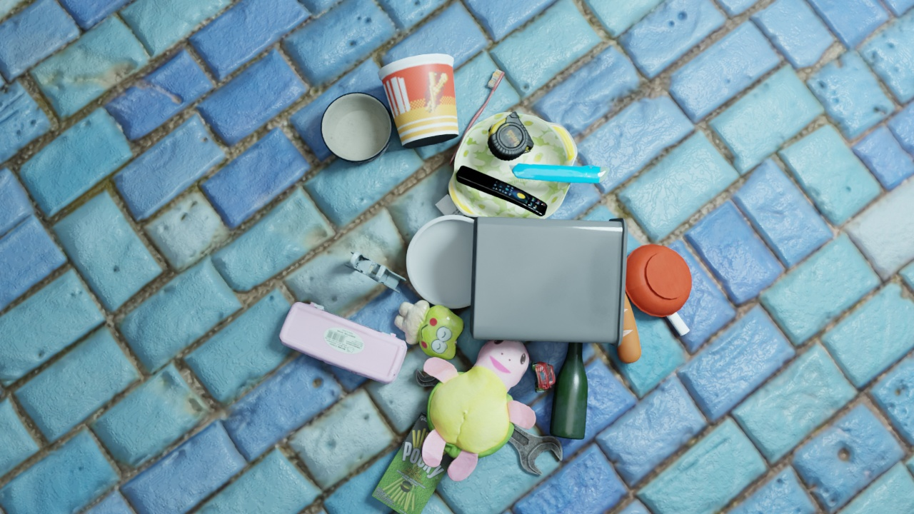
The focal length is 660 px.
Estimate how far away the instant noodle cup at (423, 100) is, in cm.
105.9
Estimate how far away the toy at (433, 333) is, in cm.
104.8
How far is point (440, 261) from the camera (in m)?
1.040
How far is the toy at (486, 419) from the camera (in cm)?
101.0
